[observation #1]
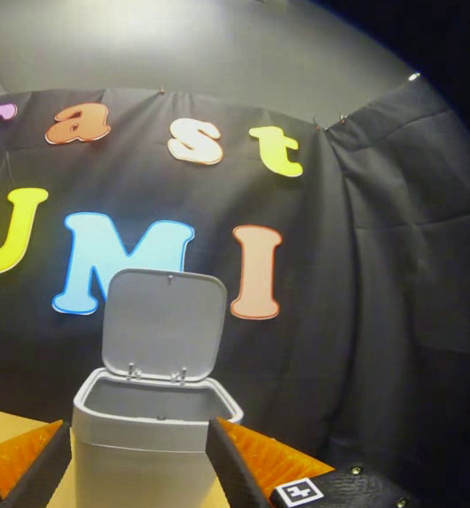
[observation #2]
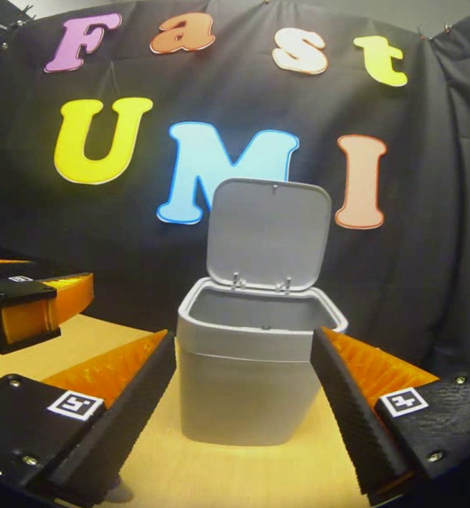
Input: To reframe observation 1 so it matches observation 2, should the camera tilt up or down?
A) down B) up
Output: A)
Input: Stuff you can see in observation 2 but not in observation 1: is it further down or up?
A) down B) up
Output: A)
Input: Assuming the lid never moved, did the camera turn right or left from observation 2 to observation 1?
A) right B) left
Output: A)
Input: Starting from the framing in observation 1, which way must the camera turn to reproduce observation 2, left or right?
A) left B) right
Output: A)
